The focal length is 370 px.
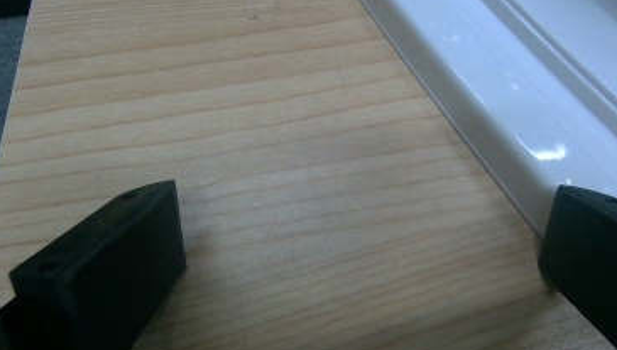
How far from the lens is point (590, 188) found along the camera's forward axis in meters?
0.086

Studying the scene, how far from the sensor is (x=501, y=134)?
0.340 ft

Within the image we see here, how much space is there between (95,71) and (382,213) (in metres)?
0.108

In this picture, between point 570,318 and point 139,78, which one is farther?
point 139,78

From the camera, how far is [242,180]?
0.109 meters

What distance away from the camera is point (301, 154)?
11.2 cm

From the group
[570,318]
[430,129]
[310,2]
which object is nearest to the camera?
[570,318]

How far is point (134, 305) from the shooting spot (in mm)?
70

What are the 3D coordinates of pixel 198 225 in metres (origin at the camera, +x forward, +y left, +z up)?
(0.104, 0.031, -0.014)

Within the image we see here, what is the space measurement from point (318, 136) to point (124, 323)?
7.1cm

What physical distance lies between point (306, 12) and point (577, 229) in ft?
0.366

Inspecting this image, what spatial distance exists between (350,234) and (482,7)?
101 mm

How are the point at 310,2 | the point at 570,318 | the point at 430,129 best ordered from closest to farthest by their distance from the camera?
the point at 570,318 < the point at 430,129 < the point at 310,2

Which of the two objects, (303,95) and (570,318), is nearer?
(570,318)

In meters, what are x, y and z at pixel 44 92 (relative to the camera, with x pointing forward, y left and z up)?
(0.127, 0.088, 0.027)

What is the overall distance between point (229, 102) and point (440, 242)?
0.078m

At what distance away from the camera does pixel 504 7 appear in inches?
5.30

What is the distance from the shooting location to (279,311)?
0.092m

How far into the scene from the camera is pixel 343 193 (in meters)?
0.106

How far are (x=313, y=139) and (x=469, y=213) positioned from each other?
0.051m

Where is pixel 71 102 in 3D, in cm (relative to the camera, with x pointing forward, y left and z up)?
(12.4, 7.7, 2.4)

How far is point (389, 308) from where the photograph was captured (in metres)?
0.091

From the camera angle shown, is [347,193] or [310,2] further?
[310,2]
